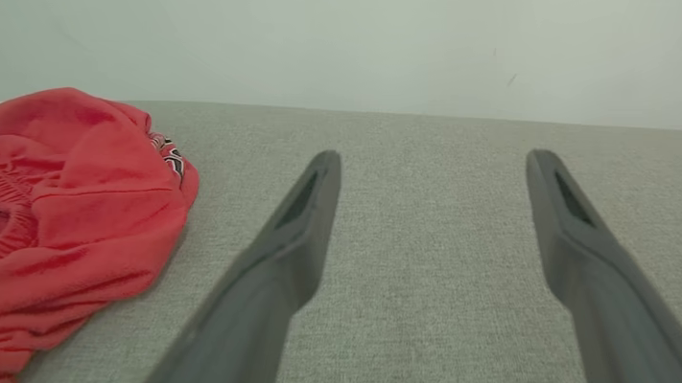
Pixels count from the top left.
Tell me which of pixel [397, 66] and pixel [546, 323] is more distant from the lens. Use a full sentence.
Checking pixel [397, 66] against pixel [546, 323], the farther from the camera turns out to be pixel [397, 66].
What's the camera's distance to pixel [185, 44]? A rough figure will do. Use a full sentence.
The distance between the camera and pixel [185, 44] comes out to 24 inches.
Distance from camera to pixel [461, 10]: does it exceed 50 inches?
No
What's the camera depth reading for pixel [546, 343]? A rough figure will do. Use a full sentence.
The range from the camera to pixel [546, 343] is 9 inches.
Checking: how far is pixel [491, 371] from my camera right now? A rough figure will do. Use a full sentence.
The depth at pixel [491, 371] is 9 inches.
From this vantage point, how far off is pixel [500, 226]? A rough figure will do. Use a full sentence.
Pixel [500, 226] appears at a camera distance of 12 inches.
